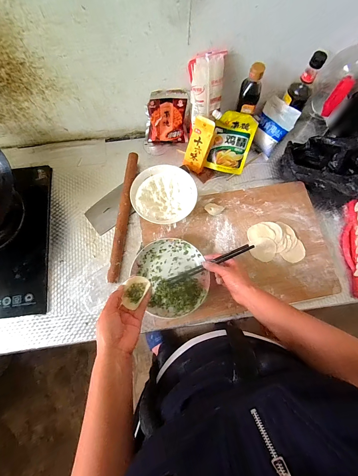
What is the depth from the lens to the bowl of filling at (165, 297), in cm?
59.7
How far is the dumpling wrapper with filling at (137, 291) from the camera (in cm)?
47.6
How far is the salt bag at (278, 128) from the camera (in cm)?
70.1
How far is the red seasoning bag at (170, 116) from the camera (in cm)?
70.0
